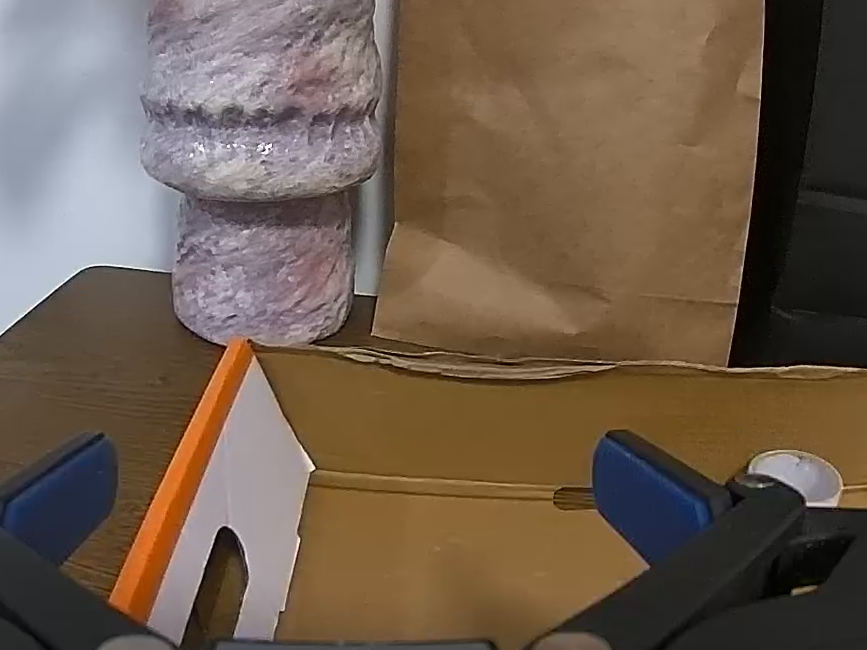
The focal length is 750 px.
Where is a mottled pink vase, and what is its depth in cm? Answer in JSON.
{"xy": [259, 127], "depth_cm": 35.7}
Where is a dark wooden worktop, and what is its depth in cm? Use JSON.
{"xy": [42, 377], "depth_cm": 38.2}
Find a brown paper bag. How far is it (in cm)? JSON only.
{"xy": [572, 117], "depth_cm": 37.8}
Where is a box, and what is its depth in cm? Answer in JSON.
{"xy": [562, 417], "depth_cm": 29.1}
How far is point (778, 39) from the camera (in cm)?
34.9
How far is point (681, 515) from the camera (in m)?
0.10
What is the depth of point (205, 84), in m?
0.35
